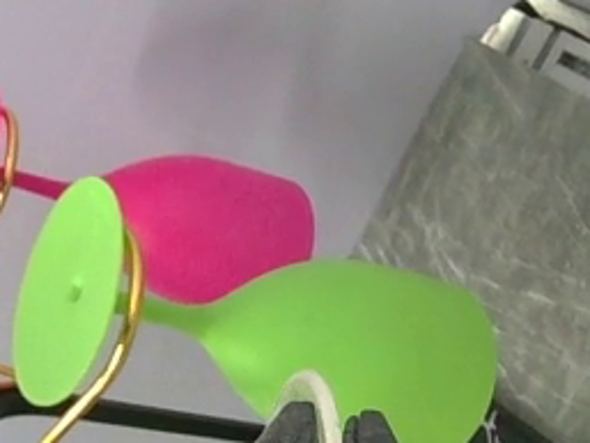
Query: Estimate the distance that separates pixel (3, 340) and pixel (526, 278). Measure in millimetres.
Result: around 328 millimetres
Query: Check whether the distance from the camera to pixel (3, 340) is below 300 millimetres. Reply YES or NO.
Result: NO
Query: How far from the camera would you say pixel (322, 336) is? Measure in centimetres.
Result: around 32.1 centimetres
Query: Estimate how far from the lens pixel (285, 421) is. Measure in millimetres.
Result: around 133 millimetres
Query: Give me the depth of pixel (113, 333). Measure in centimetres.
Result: around 27.0 centimetres
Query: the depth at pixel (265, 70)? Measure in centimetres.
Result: around 57.3 centimetres
